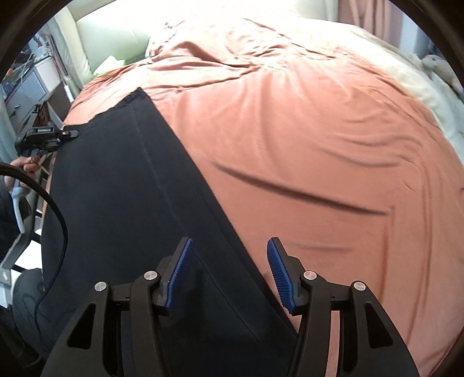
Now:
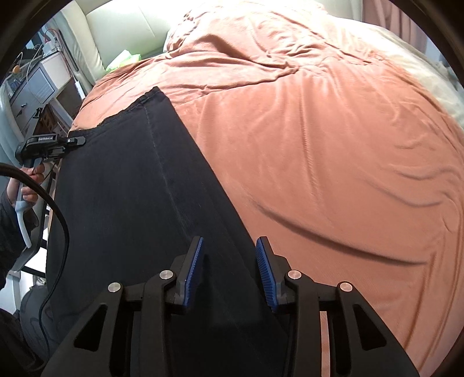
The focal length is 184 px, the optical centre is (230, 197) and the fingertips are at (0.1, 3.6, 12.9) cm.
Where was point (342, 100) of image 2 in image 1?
[296, 88]
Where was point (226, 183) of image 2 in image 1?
[192, 152]
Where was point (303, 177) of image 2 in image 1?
[253, 144]
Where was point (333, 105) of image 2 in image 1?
[286, 92]
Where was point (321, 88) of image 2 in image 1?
[278, 81]
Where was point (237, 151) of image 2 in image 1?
[201, 130]
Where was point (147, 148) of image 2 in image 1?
[133, 136]
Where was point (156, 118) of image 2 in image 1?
[140, 112]
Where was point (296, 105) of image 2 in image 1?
[254, 95]
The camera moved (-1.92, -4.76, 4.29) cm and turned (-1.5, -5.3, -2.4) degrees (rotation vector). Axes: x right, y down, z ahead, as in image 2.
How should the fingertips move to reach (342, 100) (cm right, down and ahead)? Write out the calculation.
Same point in image 1: (296, 88)
Lens distortion: too large to triangulate
Estimated depth ≈ 20.7 cm
Right of the camera ≈ 16.8 cm
Down from the camera ≈ -14.4 cm
From the fingertips = (right, down, depth) - fingertips = (16.8, -14.4, 20.7) - (0.1, 3.6, 12.9) = (16.7, -18.0, 7.8) cm
If I closed now, would that point be between the fingertips? no
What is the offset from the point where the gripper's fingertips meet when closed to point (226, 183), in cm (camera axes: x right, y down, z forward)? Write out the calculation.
Same point in image 1: (192, 152)
Lens distortion: small
Without the rotation = (192, 152) rotated by (1.5, 5.3, 2.4) degrees = (211, 146)
Parallax in y = 146 - 183 = -37 px
Pixels from centre = 146 - 197 = -51 px
Depth = (focal length × move down - pixels from centre × move ahead) / parallax = (184 × (-4.76) - (-51) × 4.29) / (-37) = (-875.84 - (-218.79)) / (-37) = -657.05 / (-37) = 17.8 cm
Right of the camera = (x - centre x) × depth / focal length = (226 - 230) × 17.8 / 184 = -0.4 cm
Down from the camera = (y - centre y) × depth / focal length = (183 - 197) × 17.8 / 184 = -1.4 cm
From the fingertips = (right, down, depth) - fingertips = (-0.4, -1.4, 17.8) - (0.1, 3.6, 12.9) = (-0.5, -5.0, 4.9) cm
If I closed now, would that point be between the fingertips? no
